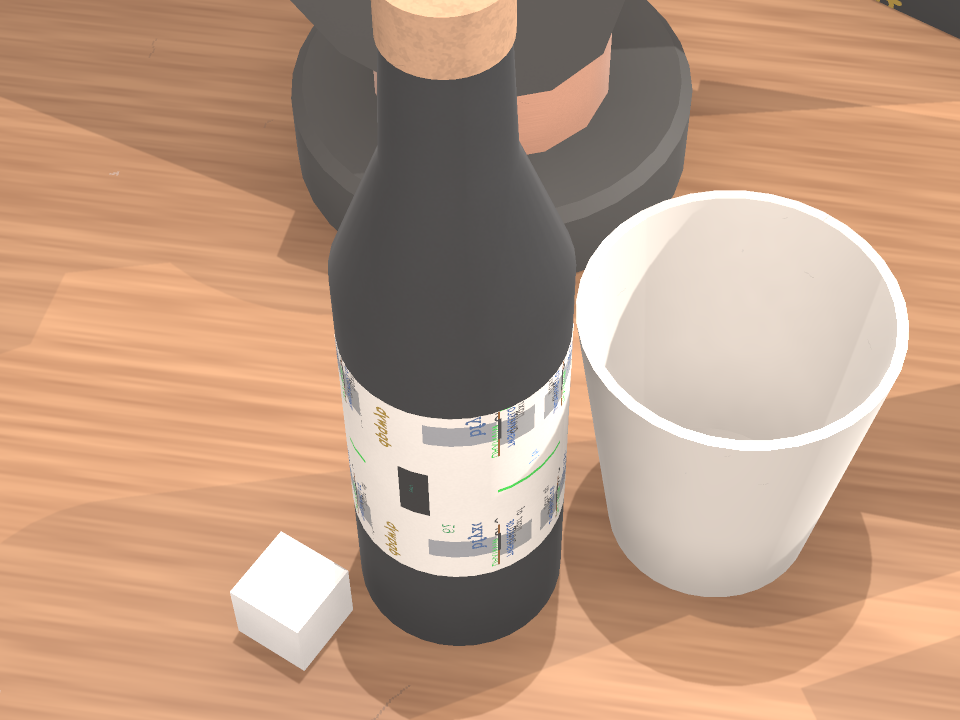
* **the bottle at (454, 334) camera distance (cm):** 42.5
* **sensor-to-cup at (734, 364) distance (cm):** 56.0
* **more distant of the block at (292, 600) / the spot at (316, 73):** spot at (316, 73)
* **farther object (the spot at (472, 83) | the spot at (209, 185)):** spot at (209, 185)
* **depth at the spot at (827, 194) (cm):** 64.4
